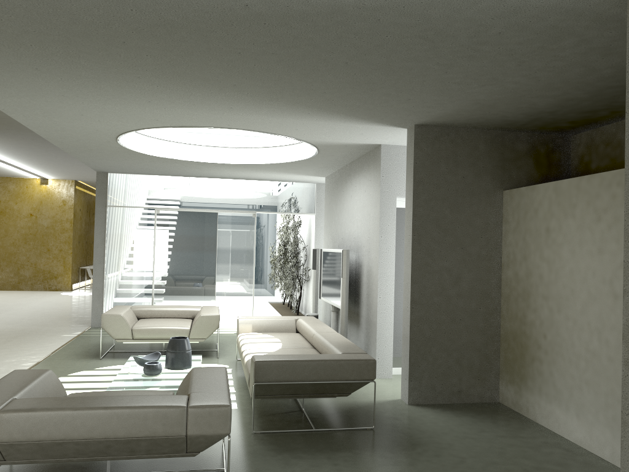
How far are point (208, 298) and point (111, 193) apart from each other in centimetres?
249

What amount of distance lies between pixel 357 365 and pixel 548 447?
157 centimetres

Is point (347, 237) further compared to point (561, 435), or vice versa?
point (347, 237)

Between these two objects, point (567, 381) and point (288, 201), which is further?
point (288, 201)

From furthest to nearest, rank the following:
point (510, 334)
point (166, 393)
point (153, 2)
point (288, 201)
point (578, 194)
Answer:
point (288, 201), point (510, 334), point (578, 194), point (166, 393), point (153, 2)

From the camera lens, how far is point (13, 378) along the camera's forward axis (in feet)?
11.6

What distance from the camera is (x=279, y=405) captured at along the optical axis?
5090 mm

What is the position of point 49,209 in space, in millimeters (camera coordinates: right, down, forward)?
(-7786, -785, 16001)

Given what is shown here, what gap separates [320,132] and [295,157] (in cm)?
191

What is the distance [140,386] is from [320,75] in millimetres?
3115

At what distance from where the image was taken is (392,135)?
5.82 m

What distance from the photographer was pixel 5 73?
4.01 metres

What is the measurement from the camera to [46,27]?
123 inches

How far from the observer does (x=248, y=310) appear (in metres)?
9.91

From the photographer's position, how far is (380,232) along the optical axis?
248 inches

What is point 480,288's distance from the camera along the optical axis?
17.7 ft

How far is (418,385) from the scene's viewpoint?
17.2 feet

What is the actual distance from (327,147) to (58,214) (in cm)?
1219

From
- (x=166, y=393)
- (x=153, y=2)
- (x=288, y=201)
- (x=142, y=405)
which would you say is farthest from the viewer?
(x=288, y=201)

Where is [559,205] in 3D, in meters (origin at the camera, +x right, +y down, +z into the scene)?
(2.05, -0.25, 4.55)

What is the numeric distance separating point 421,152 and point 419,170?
17cm

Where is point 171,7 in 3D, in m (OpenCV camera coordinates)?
(-0.74, -1.18, 2.82)

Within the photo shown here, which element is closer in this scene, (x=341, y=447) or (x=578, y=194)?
(x=341, y=447)
